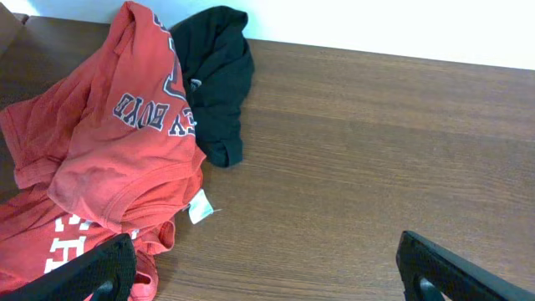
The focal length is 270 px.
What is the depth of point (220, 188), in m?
0.39
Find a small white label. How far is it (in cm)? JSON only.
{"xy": [201, 207], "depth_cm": 37.1}
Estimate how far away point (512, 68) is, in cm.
47.2
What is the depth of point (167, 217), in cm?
33.7
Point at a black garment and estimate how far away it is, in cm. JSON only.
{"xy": [218, 75], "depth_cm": 41.3}
